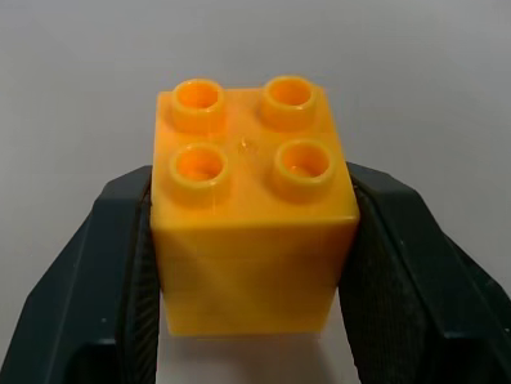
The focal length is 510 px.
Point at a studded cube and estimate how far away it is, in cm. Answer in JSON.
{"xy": [251, 208], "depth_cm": 7.6}
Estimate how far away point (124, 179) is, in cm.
8.5
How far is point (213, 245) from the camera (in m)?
0.078
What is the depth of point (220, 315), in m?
0.094
